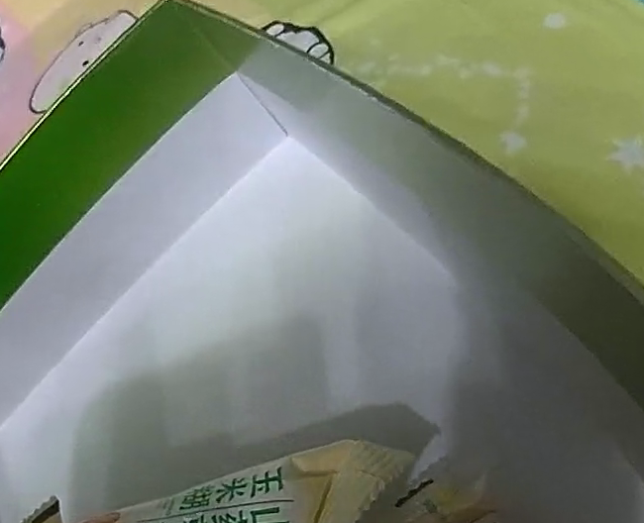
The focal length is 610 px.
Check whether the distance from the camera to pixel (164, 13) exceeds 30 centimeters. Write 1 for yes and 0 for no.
0
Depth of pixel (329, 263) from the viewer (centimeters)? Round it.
18 centimeters
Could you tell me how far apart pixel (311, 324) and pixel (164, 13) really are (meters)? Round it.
0.10 meters
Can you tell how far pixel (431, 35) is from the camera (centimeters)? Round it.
23 centimeters
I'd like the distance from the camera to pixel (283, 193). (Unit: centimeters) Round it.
21 centimeters
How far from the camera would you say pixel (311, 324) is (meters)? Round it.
0.18 meters
